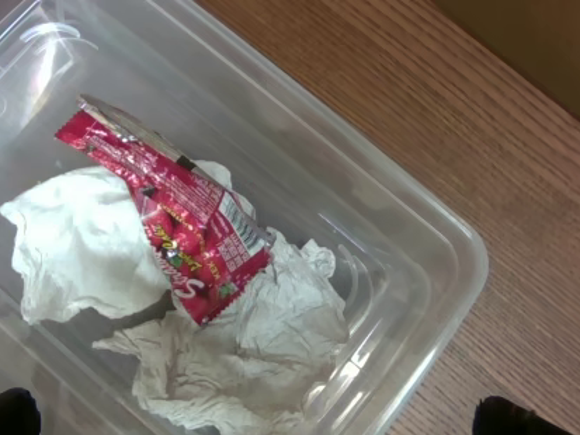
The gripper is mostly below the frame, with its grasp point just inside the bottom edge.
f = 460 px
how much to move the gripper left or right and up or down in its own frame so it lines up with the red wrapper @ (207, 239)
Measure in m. Left: 0.027 m / down: 0.030 m
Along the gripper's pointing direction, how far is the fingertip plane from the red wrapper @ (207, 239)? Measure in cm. Approximately 15.6 cm
